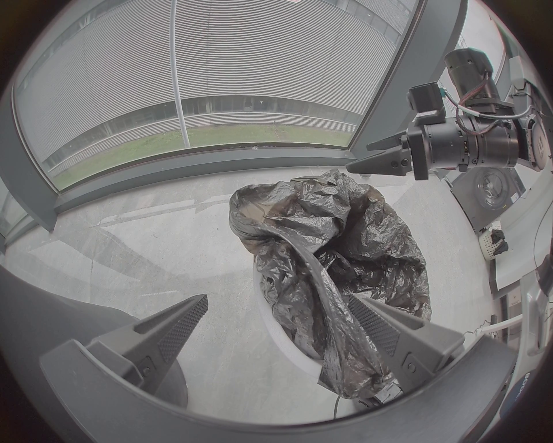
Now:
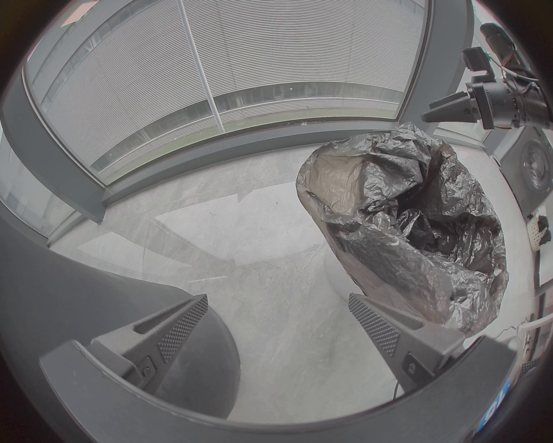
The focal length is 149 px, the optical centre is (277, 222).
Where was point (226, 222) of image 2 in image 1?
[170, 245]
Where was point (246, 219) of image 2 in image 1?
[189, 243]
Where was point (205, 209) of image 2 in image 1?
[151, 229]
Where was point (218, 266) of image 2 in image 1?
[160, 288]
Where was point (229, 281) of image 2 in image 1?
[171, 304]
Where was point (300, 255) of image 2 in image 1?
[237, 282]
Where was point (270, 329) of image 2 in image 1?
[209, 350]
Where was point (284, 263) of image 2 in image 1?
[222, 289]
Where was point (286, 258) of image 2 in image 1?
[224, 284]
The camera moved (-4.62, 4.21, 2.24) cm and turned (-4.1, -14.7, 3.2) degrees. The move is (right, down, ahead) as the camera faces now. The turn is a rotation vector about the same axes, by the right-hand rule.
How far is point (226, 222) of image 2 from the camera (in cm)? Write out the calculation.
In image 1: (170, 245)
Lens distortion: too large to triangulate
Depth ≈ 35.1 cm
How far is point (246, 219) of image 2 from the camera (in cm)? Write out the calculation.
In image 1: (189, 243)
Lens distortion: too large to triangulate
Depth ≈ 35.3 cm
